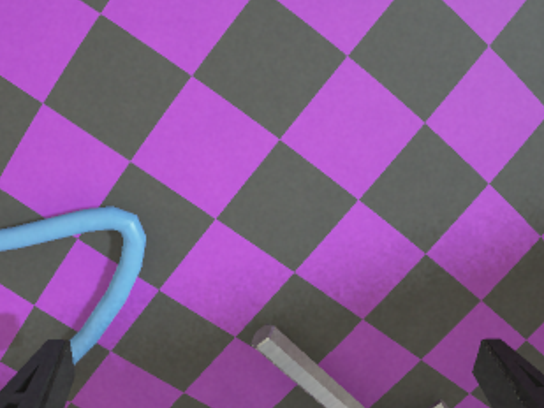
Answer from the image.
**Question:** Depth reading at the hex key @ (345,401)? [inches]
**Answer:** 5.8 inches

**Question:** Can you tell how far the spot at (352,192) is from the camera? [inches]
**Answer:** 5.2 inches

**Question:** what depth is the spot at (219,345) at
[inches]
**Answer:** 5.7 inches

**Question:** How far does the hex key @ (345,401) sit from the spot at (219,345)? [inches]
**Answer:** 1.5 inches

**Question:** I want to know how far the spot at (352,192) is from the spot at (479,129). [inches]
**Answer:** 1.3 inches

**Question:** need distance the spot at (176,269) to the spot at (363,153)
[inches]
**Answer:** 2.1 inches

